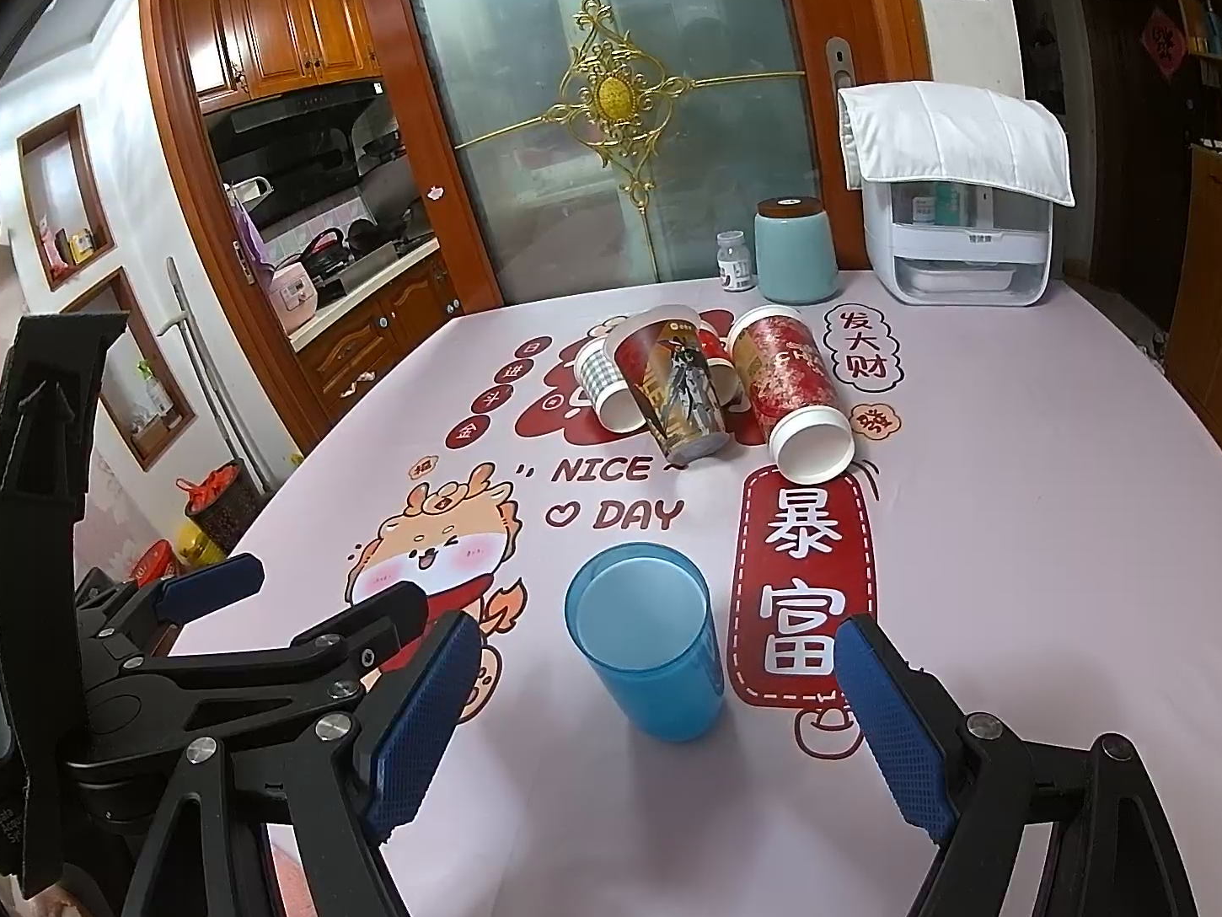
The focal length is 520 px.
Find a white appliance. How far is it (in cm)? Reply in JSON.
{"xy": [962, 243], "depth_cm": 51.1}
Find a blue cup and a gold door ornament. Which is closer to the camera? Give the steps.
Blue cup: pixel (645, 649), depth ≈ 21.0 cm
Gold door ornament: pixel (613, 88), depth ≈ 63.4 cm
Depths: 21.0 < 63.4
Closer to the camera: blue cup
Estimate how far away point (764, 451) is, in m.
0.442
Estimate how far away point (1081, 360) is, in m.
0.451
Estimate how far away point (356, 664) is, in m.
0.109
